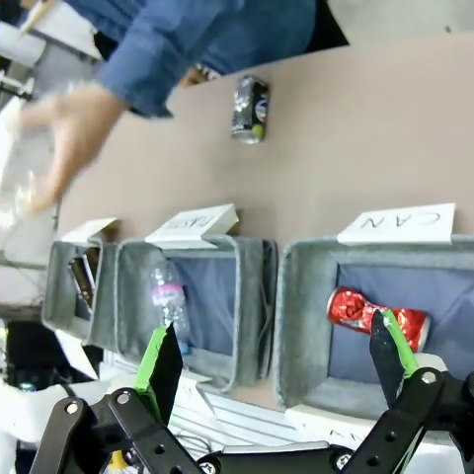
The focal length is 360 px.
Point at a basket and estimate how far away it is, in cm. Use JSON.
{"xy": [294, 327], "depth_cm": 45.9}
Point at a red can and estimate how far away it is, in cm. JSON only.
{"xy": [350, 307], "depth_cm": 42.8}
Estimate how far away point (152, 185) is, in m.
0.732
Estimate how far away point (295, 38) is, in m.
0.615
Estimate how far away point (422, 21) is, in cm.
126.7
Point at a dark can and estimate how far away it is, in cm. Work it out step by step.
Location: (251, 110)
Endpoints: (233, 108), (268, 111)
Span in pixels = √((268 − 233)² + (111 − 108)²) = 35 px
Physical span ≈ 6.0 cm
Depth = focal length × physical span / span in pixels = 360 × 6.0 / 35 = 61.7 cm
